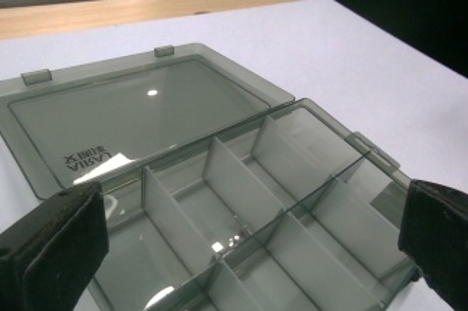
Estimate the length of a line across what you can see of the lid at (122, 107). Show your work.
Physical size: about 20.2 cm
Edges: (7, 143), (246, 69)
Apparent size = sqrt((246 - 7)^2 + (143 - 69)^2) = 250 px
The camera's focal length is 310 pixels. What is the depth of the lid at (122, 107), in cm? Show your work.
Distance = focal length * physical size / apparent size = 310 * 20.2 / 250 = 25.0 cm
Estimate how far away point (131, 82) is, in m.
0.268
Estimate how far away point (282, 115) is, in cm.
24.2
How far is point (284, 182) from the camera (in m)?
0.232
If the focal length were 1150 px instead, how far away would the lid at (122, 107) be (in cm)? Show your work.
Distance = focal length * physical size / apparent size = 1150 * 20.2 / 250 = 92.9 cm
